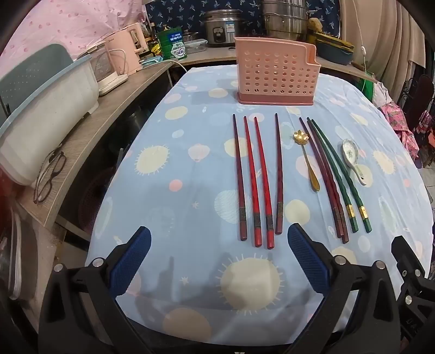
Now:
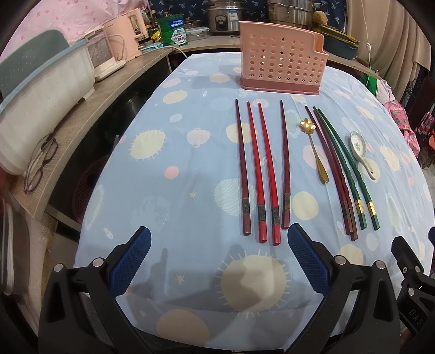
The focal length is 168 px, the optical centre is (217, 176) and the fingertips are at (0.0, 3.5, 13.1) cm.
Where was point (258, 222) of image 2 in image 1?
[254, 228]
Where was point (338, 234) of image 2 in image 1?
[329, 237]
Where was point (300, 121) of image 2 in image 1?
[294, 133]
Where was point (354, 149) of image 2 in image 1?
[346, 157]
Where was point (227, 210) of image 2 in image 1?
[226, 218]
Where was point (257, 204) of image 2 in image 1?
[252, 212]
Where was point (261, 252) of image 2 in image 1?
[257, 255]
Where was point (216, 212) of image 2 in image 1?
[216, 220]
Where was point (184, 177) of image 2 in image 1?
[187, 189]
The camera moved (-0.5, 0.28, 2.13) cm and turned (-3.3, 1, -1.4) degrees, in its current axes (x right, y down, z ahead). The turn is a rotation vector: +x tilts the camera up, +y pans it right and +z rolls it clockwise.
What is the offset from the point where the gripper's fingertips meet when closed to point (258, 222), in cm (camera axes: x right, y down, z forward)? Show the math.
In image 1: (254, 228)
Lens distortion: small
Without the rotation = (254, 228) rotated by (3.3, -1, 1.4) degrees = (249, 218)
Parallax in x = 249 - 258 = -9 px, too small to triangulate
Estimated depth ≈ 16.3 cm
Right of the camera ≈ 4.2 cm
Down from the camera ≈ 4.6 cm
Offset = (right, down, depth) - fingertips = (4.2, 4.6, 16.3) - (0.0, 3.5, 13.1) = (4.2, 1.1, 3.2) cm
Would the fingertips close on that exact spot? no
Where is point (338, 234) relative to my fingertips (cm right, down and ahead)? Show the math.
In image 1: (329, 237)
Lens distortion: too large to triangulate
Estimated depth ≈ 14.4 cm
Right of the camera ≈ 13.6 cm
Down from the camera ≈ 6.5 cm
Offset = (right, down, depth) - fingertips = (13.6, 6.5, 14.4) - (0.0, 3.5, 13.1) = (13.6, 3.0, 1.3) cm
Would the fingertips close on that exact spot? no
